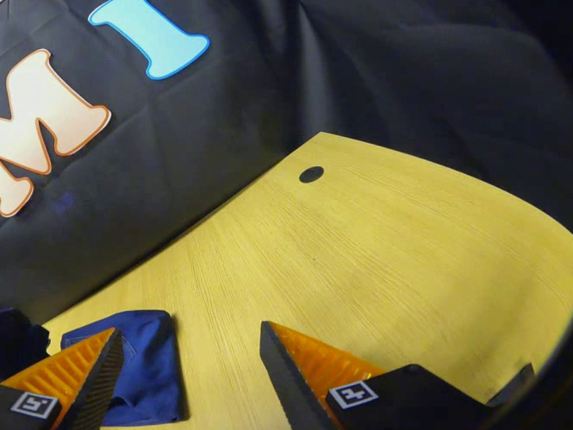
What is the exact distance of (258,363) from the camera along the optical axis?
319 mm

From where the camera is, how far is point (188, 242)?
0.65 m

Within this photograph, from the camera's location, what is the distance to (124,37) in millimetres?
483

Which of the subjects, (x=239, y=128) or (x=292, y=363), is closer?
(x=292, y=363)

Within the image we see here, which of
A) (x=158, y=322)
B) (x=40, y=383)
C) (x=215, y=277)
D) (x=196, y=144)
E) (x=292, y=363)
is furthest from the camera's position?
(x=196, y=144)

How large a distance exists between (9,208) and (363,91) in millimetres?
1103

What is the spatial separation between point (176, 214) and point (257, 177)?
24.4 cm

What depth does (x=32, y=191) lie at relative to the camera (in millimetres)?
459

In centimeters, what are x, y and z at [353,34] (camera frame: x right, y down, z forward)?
(27.0, -59.1, 66.5)

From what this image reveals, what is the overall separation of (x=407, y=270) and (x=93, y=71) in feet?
2.56

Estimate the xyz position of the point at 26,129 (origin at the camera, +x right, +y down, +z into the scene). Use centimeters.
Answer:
(-58.9, -24.6, 41.5)

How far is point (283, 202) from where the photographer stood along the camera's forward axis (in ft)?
2.00

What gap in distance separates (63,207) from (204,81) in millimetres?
509

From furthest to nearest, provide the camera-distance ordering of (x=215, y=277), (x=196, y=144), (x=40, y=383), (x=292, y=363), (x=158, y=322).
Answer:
(x=196, y=144) → (x=215, y=277) → (x=158, y=322) → (x=292, y=363) → (x=40, y=383)

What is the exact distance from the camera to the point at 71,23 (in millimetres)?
399

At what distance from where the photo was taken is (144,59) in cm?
52.5

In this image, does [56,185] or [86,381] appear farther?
[56,185]

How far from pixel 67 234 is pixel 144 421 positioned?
547 millimetres

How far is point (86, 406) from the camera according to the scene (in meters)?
0.06

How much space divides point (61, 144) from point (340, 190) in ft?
2.09

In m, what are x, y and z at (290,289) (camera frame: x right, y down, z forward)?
(0.012, 0.124, 0.409)

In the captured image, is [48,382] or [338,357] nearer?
[48,382]

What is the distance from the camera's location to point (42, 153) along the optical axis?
1.483ft
